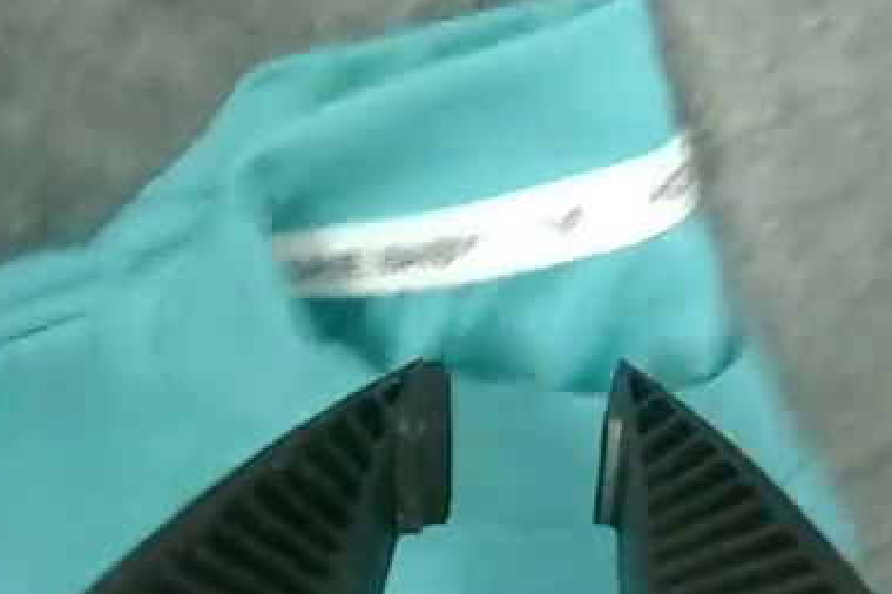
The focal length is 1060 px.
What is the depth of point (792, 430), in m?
0.161
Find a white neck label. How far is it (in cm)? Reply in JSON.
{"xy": [487, 226], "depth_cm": 13.5}
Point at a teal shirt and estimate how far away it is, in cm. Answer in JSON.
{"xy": [102, 482], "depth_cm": 13.7}
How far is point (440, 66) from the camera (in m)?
0.132
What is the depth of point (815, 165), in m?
0.153
